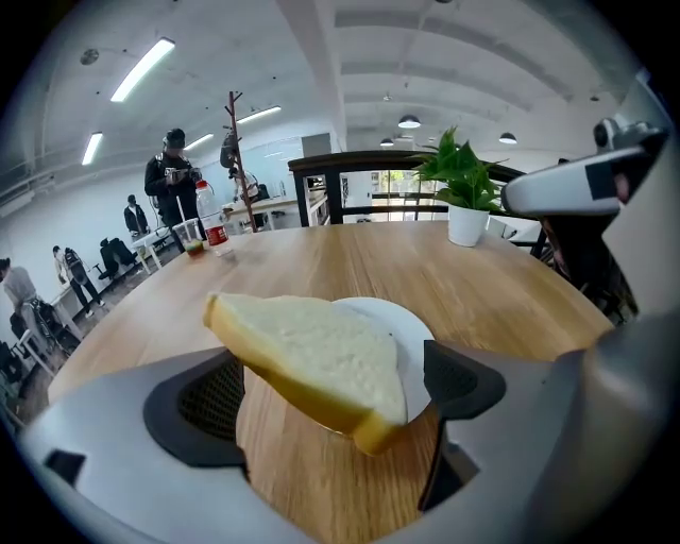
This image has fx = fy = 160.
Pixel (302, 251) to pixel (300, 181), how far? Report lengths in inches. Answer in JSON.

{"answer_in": 15.8}

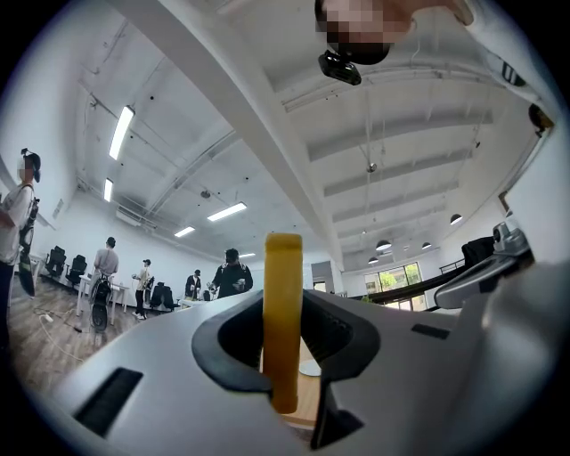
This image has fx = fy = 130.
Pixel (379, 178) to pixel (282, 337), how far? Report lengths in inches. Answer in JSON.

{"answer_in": 167.0}

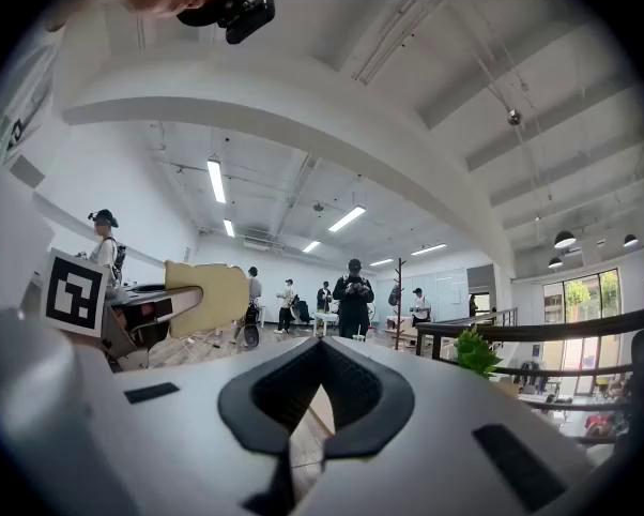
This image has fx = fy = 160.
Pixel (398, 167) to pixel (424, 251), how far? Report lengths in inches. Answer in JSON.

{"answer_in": 166.4}

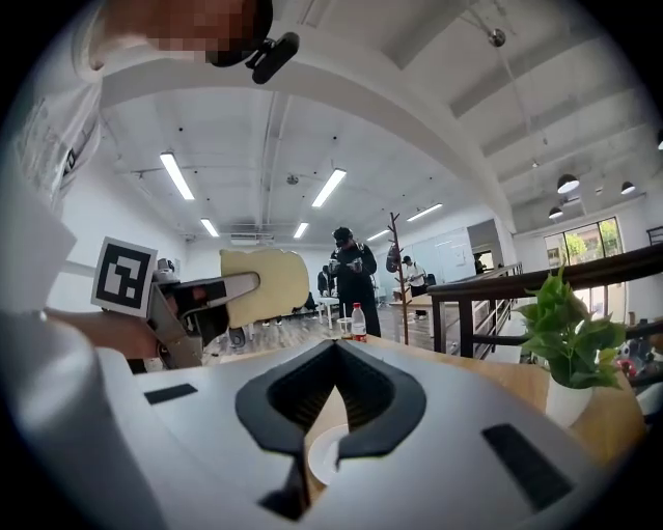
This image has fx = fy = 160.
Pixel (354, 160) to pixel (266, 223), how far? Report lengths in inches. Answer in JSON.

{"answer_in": 139.1}

